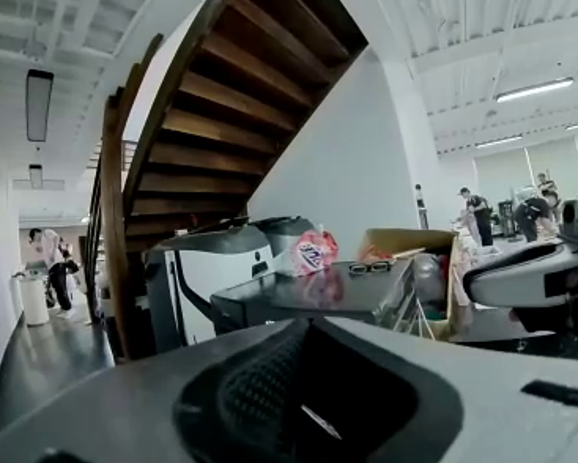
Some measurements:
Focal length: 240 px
point [333, 298] observed depth (meters)	0.62
larger camera distance point [156, 13] or point [369, 118]	point [369, 118]
point [156, 13] to point [380, 208] dist (meters)	2.08
z offset point [514, 109] from point [380, 208] (meters)	0.93
